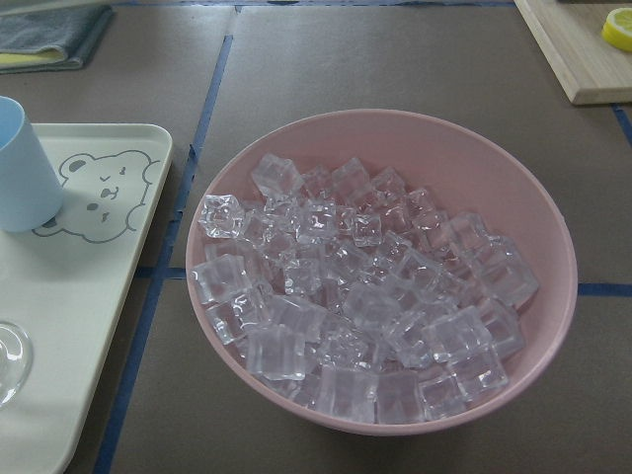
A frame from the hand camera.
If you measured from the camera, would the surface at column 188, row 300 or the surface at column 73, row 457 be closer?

the surface at column 73, row 457

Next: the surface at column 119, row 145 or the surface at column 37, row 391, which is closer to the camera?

the surface at column 37, row 391

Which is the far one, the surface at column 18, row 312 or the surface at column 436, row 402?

the surface at column 18, row 312

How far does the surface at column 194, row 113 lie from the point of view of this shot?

453 mm

